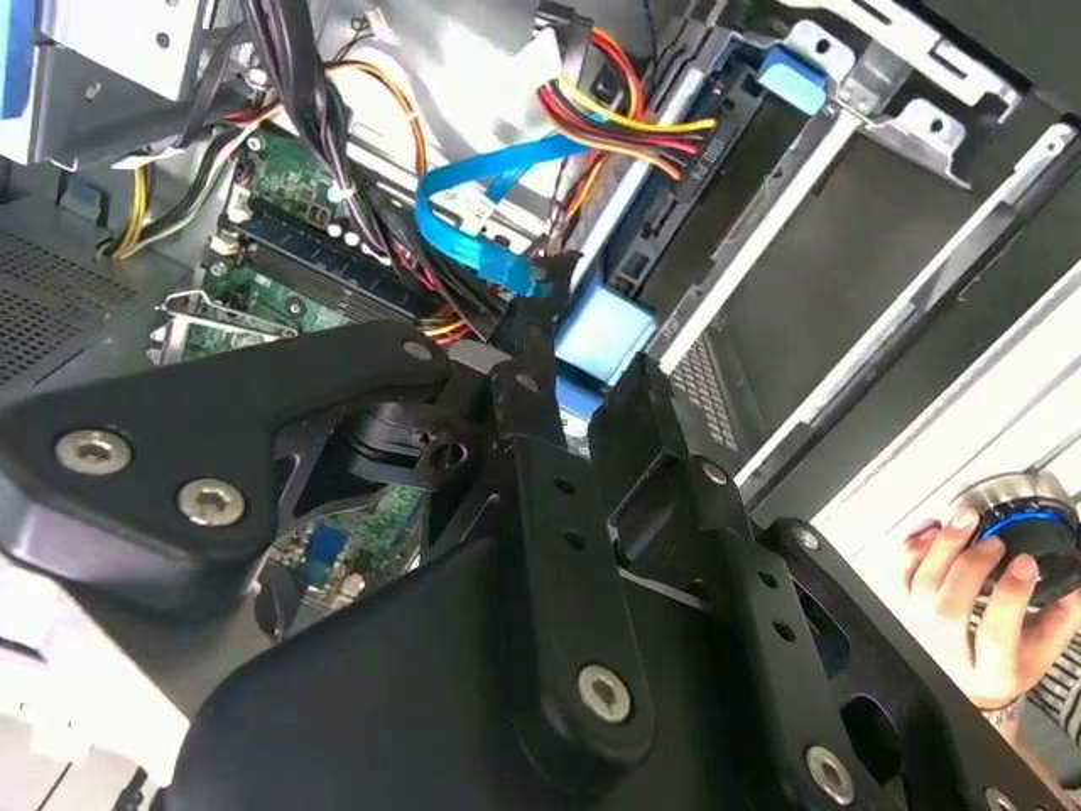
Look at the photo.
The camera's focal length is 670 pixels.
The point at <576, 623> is 29.5 centimetres above the table.
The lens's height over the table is 34.2 centimetres.
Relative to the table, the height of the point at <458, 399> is 24.7 centimetres.
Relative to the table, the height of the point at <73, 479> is 29.5 centimetres.
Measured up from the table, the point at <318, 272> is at 3.5 centimetres.
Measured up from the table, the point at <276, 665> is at 30.4 centimetres.
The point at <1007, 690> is 6.8 centimetres above the table.
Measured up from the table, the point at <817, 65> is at 15.9 centimetres.
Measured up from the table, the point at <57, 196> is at 0.0 centimetres.
